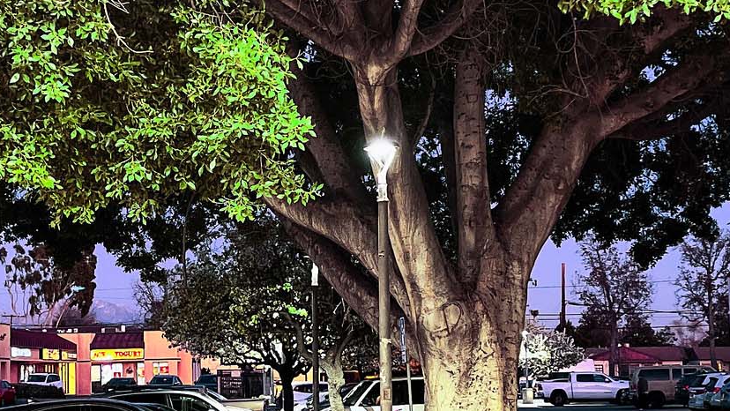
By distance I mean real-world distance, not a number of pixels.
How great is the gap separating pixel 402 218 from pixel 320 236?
2.43 metres

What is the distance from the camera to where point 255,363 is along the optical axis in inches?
1580

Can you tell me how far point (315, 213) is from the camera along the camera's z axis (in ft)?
57.1

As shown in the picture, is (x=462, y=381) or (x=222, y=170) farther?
(x=462, y=381)

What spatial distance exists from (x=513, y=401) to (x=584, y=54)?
15.0 ft

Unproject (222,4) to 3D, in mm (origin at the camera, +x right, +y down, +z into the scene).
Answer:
(-1482, -2081, 14079)

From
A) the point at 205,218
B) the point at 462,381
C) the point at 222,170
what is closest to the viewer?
the point at 222,170

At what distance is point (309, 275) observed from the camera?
104ft

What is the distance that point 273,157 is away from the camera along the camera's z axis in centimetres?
1469

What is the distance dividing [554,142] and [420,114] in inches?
188

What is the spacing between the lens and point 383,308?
1483cm

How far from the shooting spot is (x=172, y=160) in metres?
13.6

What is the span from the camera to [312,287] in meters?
28.8

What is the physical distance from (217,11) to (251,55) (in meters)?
1.19

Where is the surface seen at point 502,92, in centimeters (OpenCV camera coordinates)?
(196, -164, 2003)

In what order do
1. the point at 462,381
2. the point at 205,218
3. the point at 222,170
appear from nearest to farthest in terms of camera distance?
1. the point at 222,170
2. the point at 462,381
3. the point at 205,218

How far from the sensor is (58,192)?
13.7 meters

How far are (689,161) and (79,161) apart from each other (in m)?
14.0

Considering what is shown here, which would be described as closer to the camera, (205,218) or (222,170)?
(222,170)

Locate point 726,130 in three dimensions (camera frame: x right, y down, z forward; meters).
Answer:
(6.21, -1.30, 24.31)

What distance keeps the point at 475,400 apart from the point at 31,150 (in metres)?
7.09

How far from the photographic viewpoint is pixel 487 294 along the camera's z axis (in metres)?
17.7
